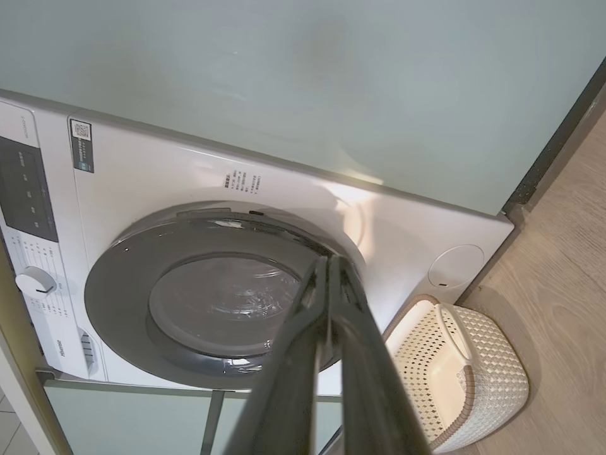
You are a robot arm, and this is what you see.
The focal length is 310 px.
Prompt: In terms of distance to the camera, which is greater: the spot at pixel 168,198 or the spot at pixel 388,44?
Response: the spot at pixel 168,198

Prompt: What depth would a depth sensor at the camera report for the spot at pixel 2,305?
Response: 21.6 in

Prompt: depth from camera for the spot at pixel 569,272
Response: 17.0 in

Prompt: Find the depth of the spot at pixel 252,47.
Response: 13.5 in

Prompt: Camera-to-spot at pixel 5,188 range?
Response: 17.1 in

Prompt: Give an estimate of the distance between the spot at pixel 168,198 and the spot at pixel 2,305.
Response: 15.1 in

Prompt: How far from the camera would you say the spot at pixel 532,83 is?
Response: 15.0 in

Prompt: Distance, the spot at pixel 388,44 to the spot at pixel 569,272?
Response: 16.8 in

